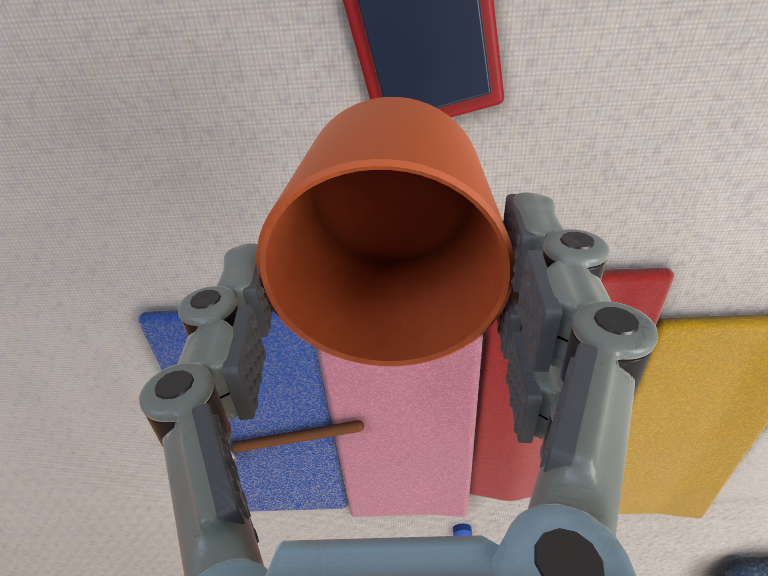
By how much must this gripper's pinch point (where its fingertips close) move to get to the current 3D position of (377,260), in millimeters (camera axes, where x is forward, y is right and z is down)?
(43, -3, -6)

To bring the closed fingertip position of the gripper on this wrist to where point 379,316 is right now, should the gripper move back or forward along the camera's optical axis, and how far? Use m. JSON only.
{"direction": "forward", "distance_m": 0.020}

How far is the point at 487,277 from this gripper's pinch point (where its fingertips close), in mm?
32

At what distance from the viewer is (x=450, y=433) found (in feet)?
1.470

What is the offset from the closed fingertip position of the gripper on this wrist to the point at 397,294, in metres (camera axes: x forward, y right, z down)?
(0.029, 0.005, 0.007)

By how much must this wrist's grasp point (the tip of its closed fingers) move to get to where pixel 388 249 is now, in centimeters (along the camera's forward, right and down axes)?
(3.9, 0.1, -1.1)

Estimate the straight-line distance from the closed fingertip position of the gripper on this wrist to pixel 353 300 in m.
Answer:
0.027

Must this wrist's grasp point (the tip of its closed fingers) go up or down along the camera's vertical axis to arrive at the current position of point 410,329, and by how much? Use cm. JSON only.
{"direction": "down", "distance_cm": 1.9}

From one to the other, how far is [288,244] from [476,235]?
65 mm

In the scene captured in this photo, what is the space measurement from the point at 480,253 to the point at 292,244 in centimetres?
6.3

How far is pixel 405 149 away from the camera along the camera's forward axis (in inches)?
4.48

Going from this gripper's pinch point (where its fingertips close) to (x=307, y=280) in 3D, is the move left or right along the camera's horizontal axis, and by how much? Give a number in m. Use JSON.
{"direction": "left", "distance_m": 0.027}

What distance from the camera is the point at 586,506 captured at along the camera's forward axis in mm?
64

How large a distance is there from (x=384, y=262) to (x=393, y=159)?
84 millimetres

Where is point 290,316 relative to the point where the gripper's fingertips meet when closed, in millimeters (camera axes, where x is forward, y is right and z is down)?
(-3, -29, 14)

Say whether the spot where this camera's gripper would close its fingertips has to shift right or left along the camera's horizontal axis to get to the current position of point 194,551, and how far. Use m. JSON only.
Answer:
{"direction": "left", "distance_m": 0.031}

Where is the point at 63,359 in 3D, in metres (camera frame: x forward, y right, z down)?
(0.410, -0.285, 0.064)

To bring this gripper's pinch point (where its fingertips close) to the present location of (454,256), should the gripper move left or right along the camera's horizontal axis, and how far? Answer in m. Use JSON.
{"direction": "right", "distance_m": 0.026}

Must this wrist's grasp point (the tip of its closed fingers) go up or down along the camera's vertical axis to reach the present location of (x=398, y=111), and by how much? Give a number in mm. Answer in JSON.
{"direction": "up", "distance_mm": 49}

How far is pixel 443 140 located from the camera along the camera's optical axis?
5.09 inches
